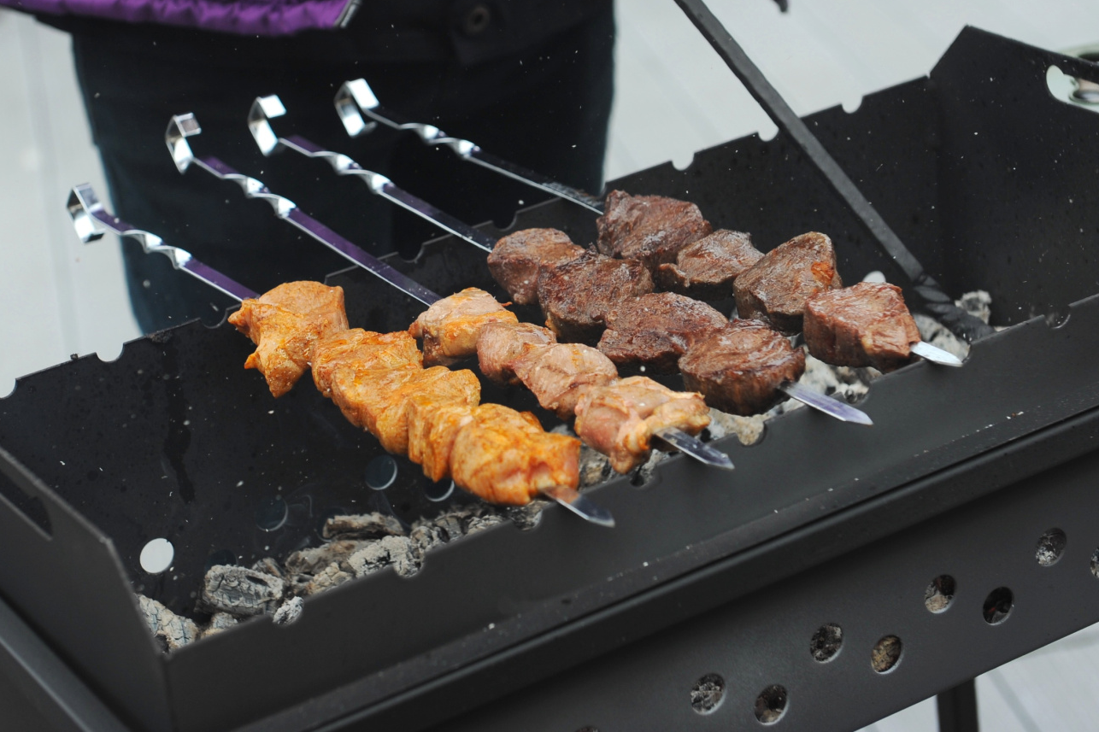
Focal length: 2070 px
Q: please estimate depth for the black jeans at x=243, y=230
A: 1.79 m
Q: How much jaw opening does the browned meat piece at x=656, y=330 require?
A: 0.06 m
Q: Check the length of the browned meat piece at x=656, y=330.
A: 0.09 m
